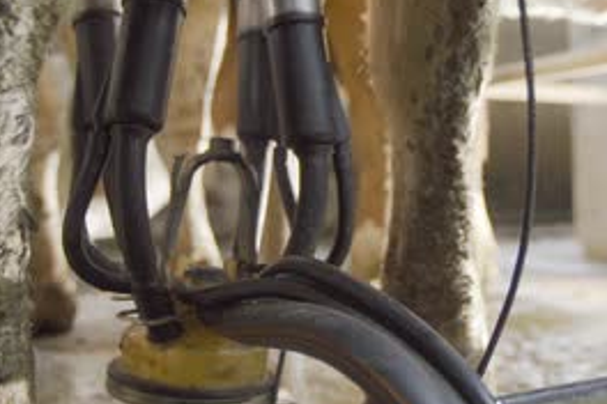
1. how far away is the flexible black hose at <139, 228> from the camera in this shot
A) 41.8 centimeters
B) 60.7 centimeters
B
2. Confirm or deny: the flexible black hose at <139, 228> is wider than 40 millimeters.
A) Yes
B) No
B
